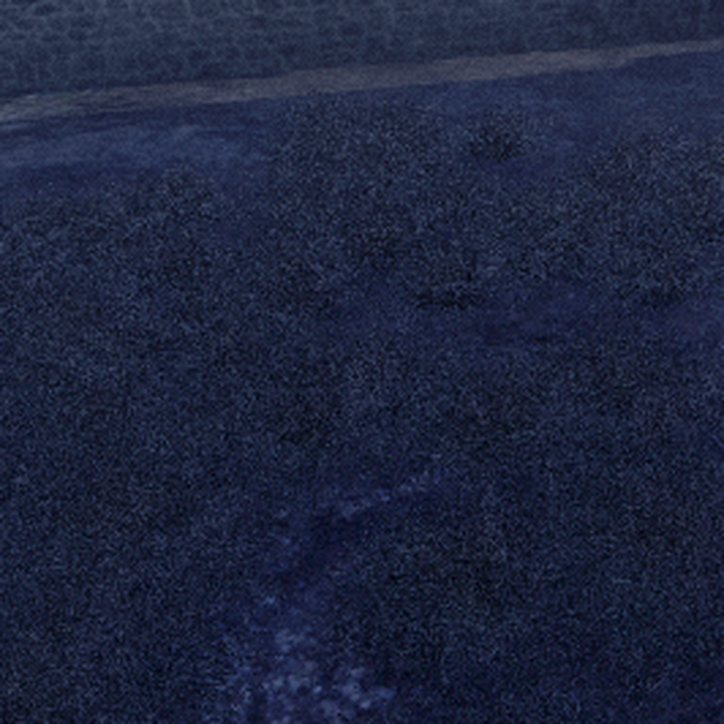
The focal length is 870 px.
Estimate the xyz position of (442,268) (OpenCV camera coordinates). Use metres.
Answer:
(0.63, -0.70, 6.46)

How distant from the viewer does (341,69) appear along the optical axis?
11.6 m

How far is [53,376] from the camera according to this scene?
240 inches

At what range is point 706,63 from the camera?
9.88 m

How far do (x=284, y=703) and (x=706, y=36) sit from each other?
9.96 m

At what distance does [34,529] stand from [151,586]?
0.77m

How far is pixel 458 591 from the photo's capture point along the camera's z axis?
4.16m

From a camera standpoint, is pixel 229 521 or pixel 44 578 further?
pixel 229 521

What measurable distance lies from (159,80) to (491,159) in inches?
220

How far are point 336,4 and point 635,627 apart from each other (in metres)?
9.57

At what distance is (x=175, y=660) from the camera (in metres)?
4.19

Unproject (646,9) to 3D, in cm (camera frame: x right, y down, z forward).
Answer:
(364, -450, 1055)

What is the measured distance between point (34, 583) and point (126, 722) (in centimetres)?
95

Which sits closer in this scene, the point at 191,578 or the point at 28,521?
the point at 191,578

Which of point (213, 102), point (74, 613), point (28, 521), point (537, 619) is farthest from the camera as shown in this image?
point (213, 102)

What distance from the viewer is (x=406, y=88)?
10617 mm

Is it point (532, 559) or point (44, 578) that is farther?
point (44, 578)

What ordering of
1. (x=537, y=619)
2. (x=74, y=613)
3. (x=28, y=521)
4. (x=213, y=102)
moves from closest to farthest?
1. (x=537, y=619)
2. (x=74, y=613)
3. (x=28, y=521)
4. (x=213, y=102)

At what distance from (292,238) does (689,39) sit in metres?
6.76

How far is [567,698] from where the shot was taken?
3474 millimetres

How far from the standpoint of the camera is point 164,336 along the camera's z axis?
6.31m

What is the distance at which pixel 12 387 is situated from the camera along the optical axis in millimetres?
6036

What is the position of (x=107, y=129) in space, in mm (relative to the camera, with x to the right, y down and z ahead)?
(-2774, -2683, 10837)
